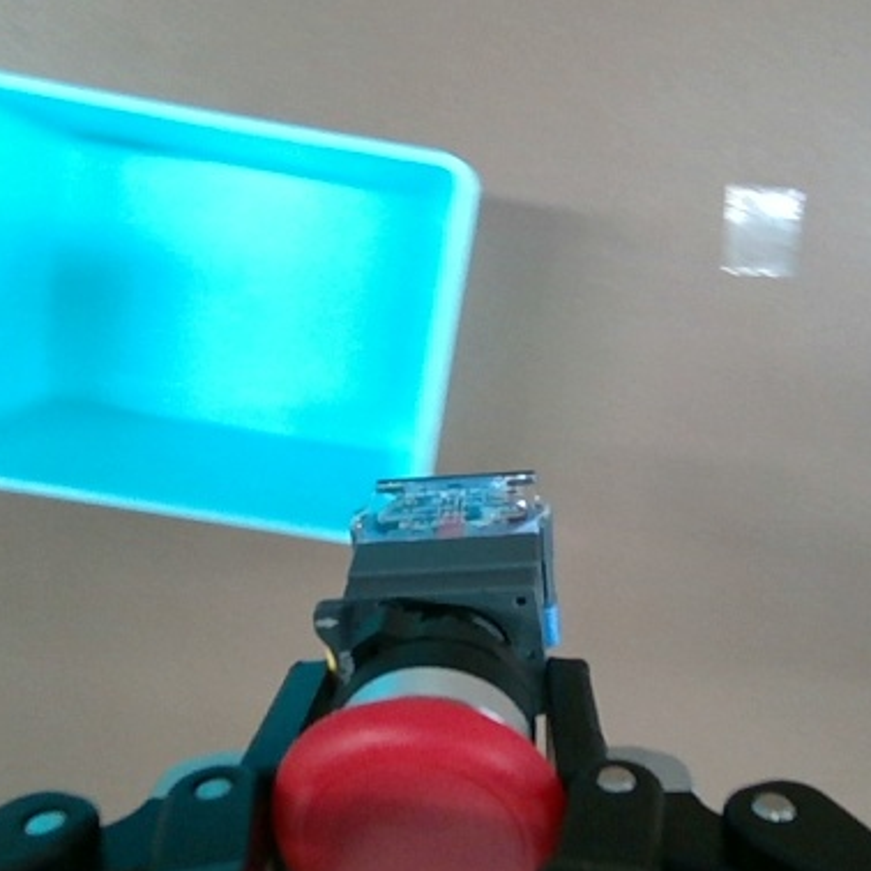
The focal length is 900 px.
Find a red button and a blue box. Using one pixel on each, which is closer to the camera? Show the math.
Red button: pixel (420, 807), depth ≈ 11.1 cm
Blue box: pixel (169, 307), depth ≈ 30.4 cm
Depths: 11.1 < 30.4
Closer to the camera: red button
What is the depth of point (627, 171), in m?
0.30
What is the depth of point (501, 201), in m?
0.30
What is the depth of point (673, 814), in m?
0.12
